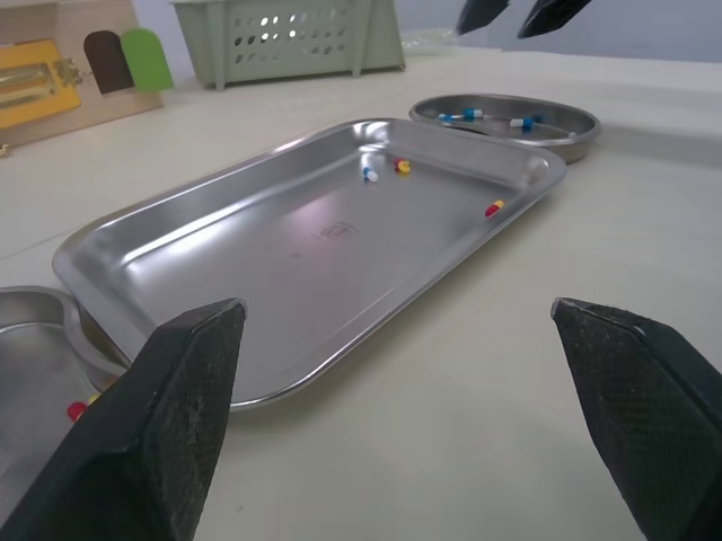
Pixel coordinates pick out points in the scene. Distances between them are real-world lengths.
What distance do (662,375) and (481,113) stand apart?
0.430 meters

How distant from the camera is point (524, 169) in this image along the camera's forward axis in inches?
12.55

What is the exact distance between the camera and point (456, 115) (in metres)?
0.463

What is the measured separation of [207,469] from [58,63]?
22.84 inches

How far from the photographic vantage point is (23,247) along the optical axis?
29.9 cm

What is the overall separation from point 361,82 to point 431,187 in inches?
13.62

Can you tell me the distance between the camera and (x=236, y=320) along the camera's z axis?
0.098 metres

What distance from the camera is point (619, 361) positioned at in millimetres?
78

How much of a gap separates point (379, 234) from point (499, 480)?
0.173 metres

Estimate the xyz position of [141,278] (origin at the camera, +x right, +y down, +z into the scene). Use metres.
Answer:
(-0.134, 0.006, 0.262)

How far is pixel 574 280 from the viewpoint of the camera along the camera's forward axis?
23.4 centimetres

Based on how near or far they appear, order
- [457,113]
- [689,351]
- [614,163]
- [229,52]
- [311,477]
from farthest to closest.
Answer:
[229,52], [457,113], [614,163], [311,477], [689,351]

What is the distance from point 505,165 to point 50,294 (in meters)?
0.297

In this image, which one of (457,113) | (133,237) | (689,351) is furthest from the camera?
(457,113)

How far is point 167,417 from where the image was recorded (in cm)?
6.1

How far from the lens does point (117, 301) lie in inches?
9.49

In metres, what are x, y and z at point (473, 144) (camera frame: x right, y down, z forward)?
(0.084, -0.097, 0.350)

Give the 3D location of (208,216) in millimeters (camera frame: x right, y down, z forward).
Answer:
(-113, -36, 314)

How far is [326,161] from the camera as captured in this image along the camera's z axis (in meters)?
0.383

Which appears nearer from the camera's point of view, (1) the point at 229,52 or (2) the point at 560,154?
(2) the point at 560,154

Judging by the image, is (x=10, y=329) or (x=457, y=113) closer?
(x=10, y=329)

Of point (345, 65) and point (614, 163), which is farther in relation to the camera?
point (345, 65)

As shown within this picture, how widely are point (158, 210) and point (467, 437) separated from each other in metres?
0.239
